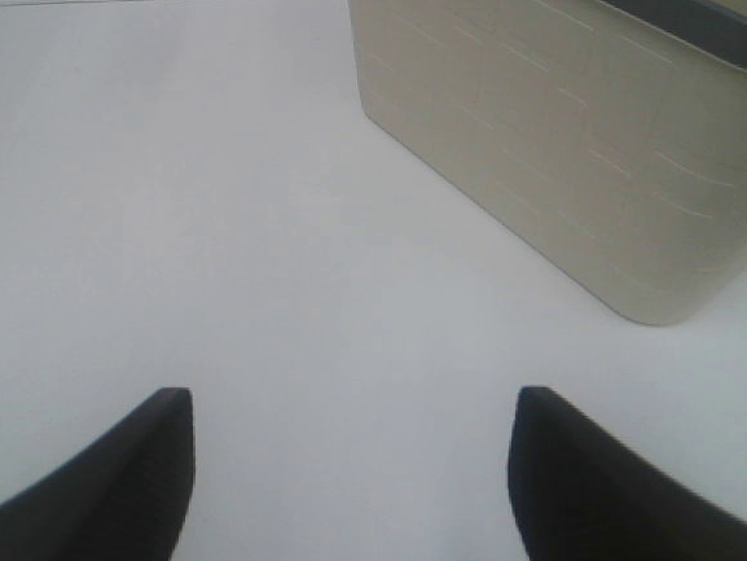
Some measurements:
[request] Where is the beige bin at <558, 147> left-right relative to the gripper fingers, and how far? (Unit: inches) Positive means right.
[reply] 4.8
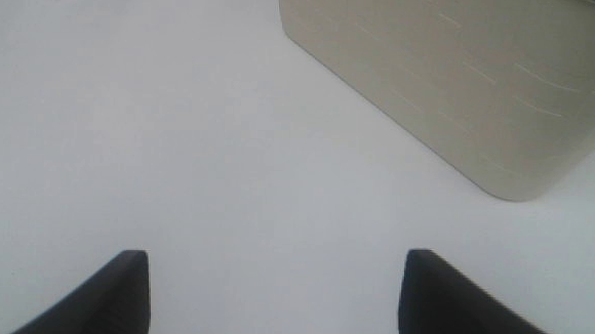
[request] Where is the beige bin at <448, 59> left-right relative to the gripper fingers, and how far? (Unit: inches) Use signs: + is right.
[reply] 5.0
